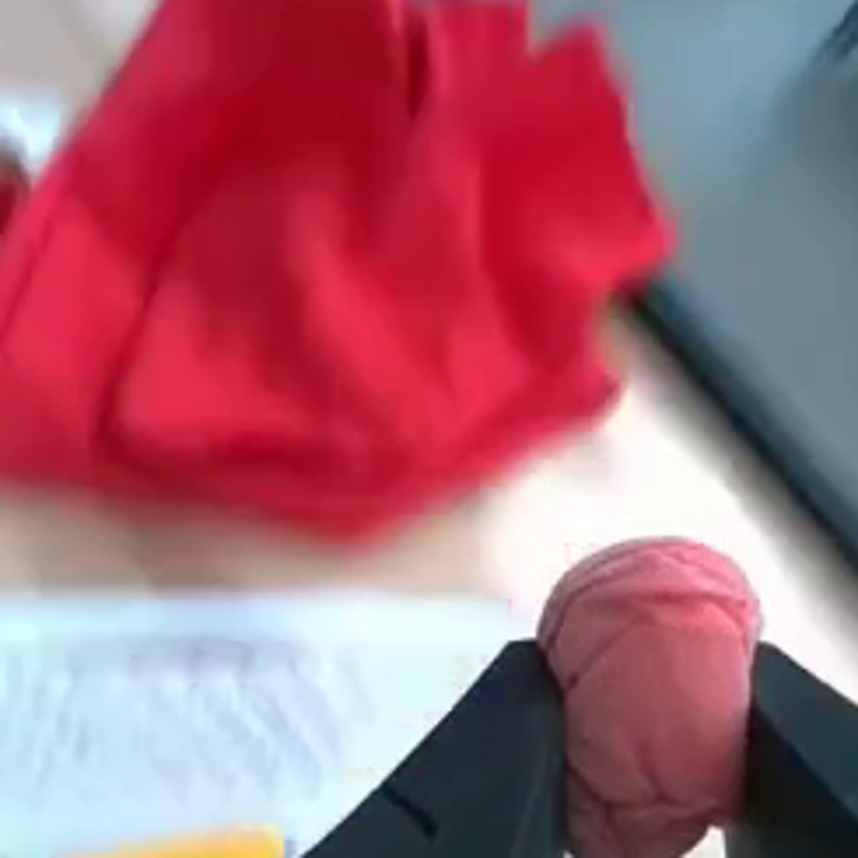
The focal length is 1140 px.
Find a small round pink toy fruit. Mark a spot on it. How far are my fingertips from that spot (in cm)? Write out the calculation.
Where the fingertips would meet: pixel (669, 694), depth ~ 10.9 cm
Small round pink toy fruit: pixel (649, 705), depth ~ 9.4 cm
Ahead = object depth - fingertip depth = 9.4 - 10.9 = -1.5 cm
Right of the fingertips ~ -0.3 cm
Down from the fingertips ~ -0.2 cm
Straight-line distance = sqrt(ahead**2 + right**2 + down**2) = sqrt((-1.5)**2 + (-0.3)**2 + (-0.2)**2) = 1.5 cm
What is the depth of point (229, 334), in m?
0.35
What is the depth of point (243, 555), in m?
0.33
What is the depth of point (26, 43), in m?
0.40
